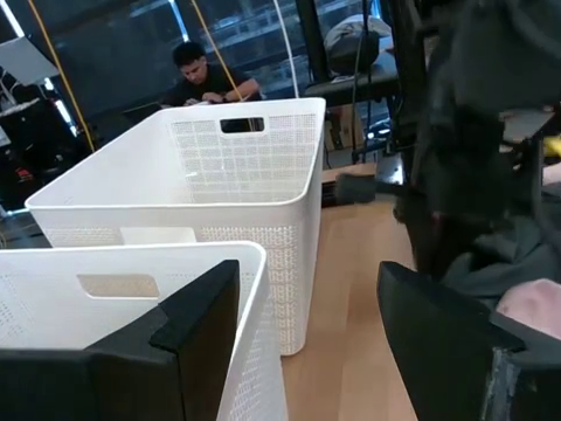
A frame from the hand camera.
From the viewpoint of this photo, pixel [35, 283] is 34.0 cm away.
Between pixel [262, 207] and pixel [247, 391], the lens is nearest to pixel [247, 391].
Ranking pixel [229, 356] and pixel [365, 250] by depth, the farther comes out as pixel [365, 250].
